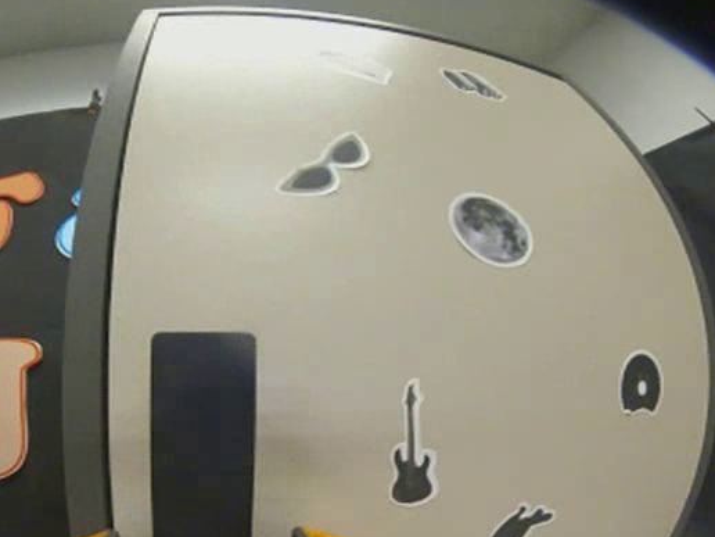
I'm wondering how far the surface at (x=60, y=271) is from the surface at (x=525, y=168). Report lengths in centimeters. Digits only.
73.0
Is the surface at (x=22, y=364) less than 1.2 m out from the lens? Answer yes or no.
yes
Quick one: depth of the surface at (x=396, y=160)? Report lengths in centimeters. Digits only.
22.3
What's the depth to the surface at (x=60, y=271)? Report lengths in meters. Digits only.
0.644
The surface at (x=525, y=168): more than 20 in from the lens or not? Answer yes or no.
no
